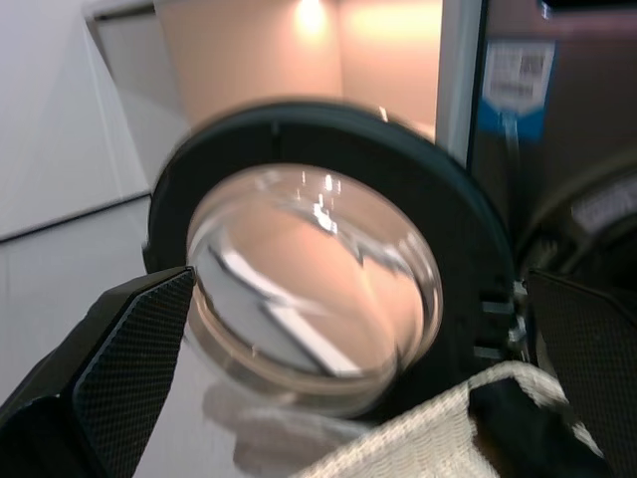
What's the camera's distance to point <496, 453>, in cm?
36
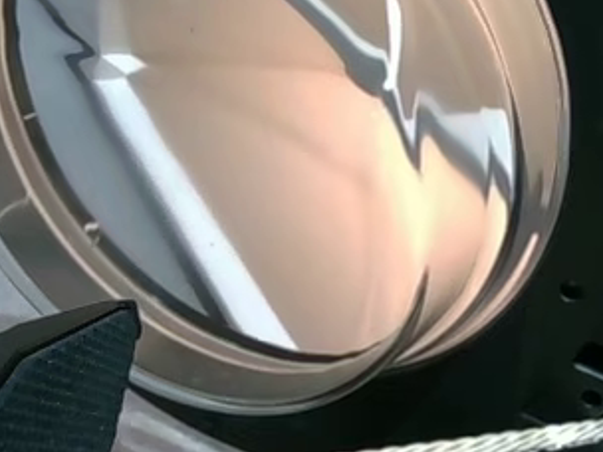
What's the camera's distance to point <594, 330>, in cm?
33
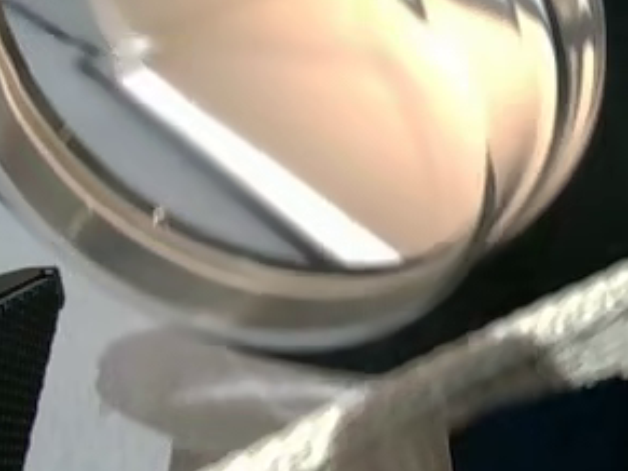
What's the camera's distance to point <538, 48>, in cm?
31
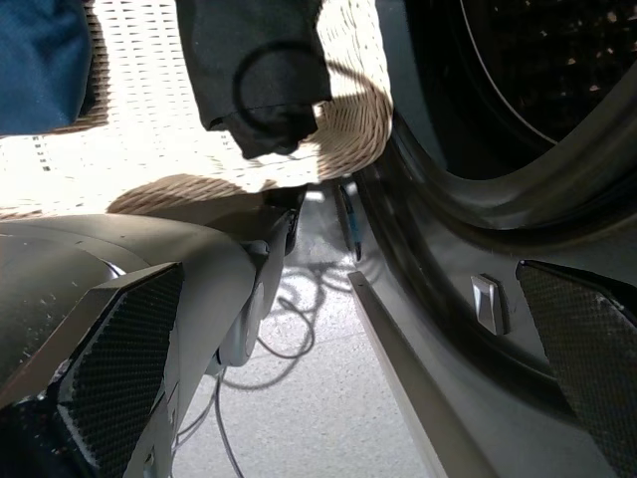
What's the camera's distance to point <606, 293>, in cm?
7
